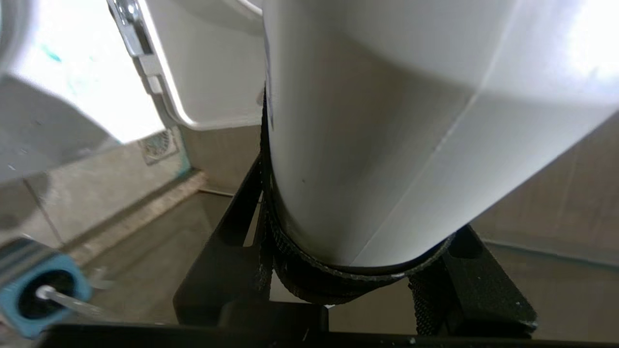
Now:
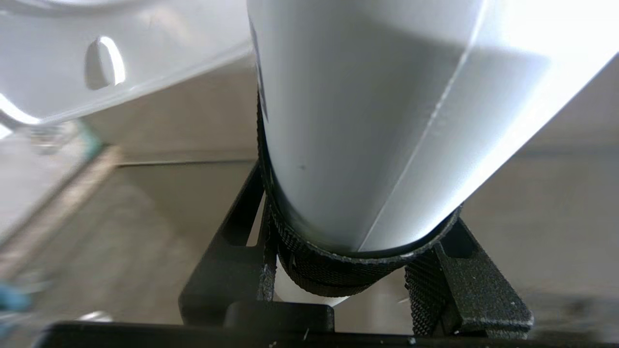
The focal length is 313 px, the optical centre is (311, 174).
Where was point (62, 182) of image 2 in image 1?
[152, 193]
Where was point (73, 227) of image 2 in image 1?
[146, 236]
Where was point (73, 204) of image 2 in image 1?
[155, 215]
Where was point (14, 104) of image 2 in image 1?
[185, 107]
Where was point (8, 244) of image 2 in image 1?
[93, 235]
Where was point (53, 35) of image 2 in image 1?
[252, 55]
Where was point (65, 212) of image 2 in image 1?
[144, 221]
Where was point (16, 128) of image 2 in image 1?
[173, 128]
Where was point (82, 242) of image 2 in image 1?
[148, 253]
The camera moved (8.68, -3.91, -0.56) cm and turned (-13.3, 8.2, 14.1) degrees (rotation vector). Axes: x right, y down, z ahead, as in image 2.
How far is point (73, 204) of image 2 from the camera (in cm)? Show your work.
In image 1: (155, 215)
Lens distortion: small
Without the rotation = (155, 215) rotated by (13.3, -8.2, -14.1) degrees = (105, 188)
Disparity in x = 105 − 73 = 32 px
Pixels from centre = 105 − 311 = -206 px
Depth = (focal length × move right − pixels from centre × move ahead) ÷ disparity = (313 × 8.68 − (-206) × (-0.56)) ÷ 32 = (2716.84 − 115.36) ÷ 32 = 2601.48 ÷ 32 = 81.3 cm
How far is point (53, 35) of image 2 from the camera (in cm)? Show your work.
In image 1: (252, 55)
Lens distortion: small
Without the rotation = (252, 55) rotated by (13.3, -8.2, -14.1) degrees = (151, -18)
Disparity in x = 151 − 53 = 98 px
Pixels from centre = 151 − 311 = -160 px
Depth = (focal length × move right − pixels from centre × move ahead) ÷ disparity = (313 × 8.68 − (-160) × (-0.56)) ÷ 98 = (2716.84 − 89.6) ÷ 98 = 2627.24 ÷ 98 = 26.8 cm
